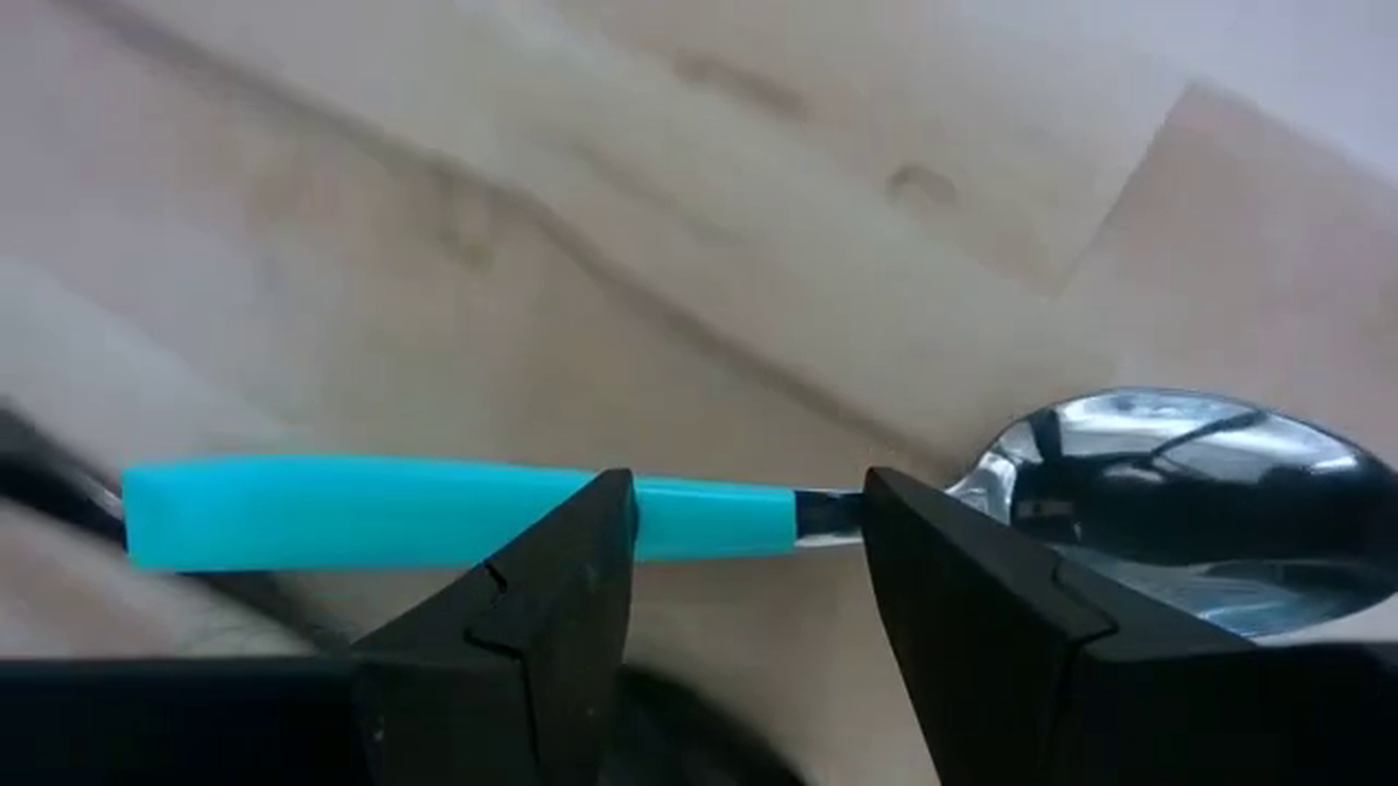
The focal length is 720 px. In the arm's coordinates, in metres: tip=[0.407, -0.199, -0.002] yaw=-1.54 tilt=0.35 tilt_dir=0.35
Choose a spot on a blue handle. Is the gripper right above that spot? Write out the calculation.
Blue handle: at (265, 511)
Going straight down, the gripper lands at: (764, 510)
Gap right in the image ≈ -0.077 m
Gap up in the image ≈ -0.001 m
Image right, in the arm's axes = (cos(yaw), sin(yaw)) = (cos(-1.54), sin(-1.54)) = (0.031, -1.000)
Image up, in the arm's axes = (-sin(yaw), cos(yaw)) = (1.000, 0.031)
Move = gap right * image right + gap up * image up = -0.077 * (0.031, -1.000) + (-0.001) * (1.000, 0.031) = (-0.003, 0.077) m
Target = tip + move = (0.407, -0.199) + (-0.003, 0.077) = (0.404, -0.122) m
Distance to move = sqrt((-0.003)^2 + 0.077^2) = 0.077 m
Lined up (within 0.02 m)? 0.077 >= 0.02, so no
